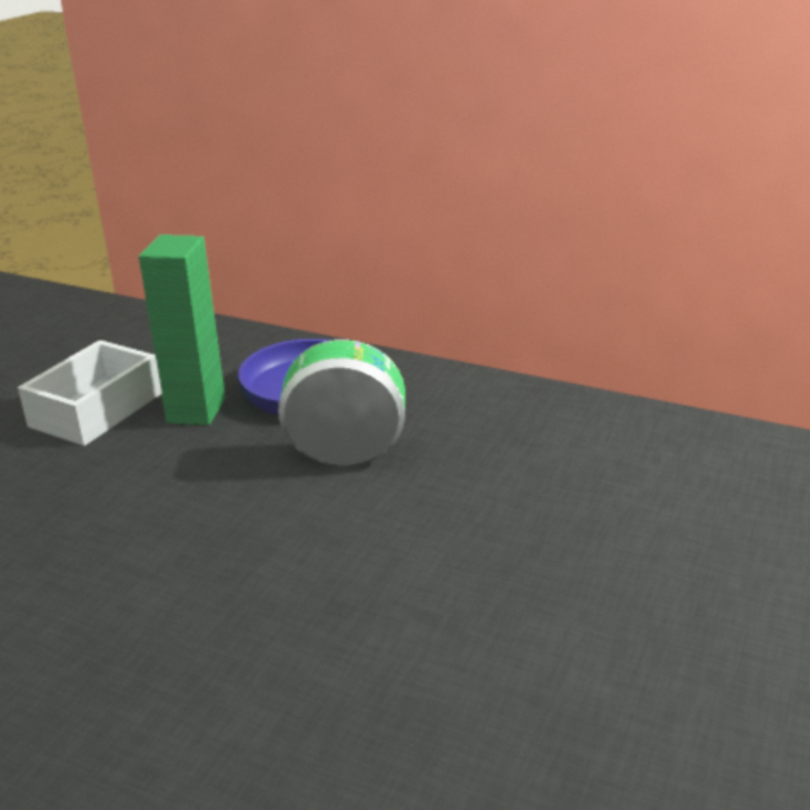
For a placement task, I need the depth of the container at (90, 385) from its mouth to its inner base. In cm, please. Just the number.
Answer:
3.0
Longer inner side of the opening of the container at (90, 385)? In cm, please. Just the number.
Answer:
7.6
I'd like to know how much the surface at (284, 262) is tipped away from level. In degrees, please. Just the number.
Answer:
90
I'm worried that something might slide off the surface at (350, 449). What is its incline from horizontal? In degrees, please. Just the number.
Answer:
90
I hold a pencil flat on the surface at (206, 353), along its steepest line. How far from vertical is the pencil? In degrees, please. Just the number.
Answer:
1
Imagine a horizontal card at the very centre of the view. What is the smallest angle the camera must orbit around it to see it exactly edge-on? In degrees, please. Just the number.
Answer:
31
